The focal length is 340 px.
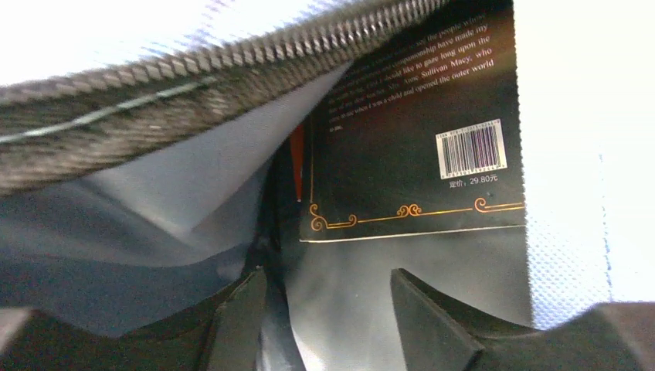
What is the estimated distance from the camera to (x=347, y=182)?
21.0 centimetres

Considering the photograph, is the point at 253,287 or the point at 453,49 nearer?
the point at 253,287

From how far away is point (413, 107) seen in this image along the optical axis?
0.18m

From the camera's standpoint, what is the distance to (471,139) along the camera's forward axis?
15.9 cm

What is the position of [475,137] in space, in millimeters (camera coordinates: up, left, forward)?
(25, -67, 158)

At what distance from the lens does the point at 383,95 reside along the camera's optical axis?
0.20m

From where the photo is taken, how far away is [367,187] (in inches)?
7.80

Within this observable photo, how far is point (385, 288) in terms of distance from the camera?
18.4 cm

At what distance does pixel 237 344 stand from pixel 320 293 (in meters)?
0.12

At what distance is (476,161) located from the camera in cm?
15.7

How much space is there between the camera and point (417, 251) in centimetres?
17.5

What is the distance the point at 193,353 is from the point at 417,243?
0.430 ft

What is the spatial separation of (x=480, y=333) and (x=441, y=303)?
2.7 centimetres

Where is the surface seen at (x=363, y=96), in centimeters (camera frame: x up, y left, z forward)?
(5.8, -1.8, 20.6)

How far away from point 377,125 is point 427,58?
1.76 inches

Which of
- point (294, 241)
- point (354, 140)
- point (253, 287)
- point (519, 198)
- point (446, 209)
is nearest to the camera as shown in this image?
point (253, 287)

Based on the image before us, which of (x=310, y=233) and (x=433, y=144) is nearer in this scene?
(x=433, y=144)

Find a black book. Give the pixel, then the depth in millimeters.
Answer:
(410, 154), 180 millimeters
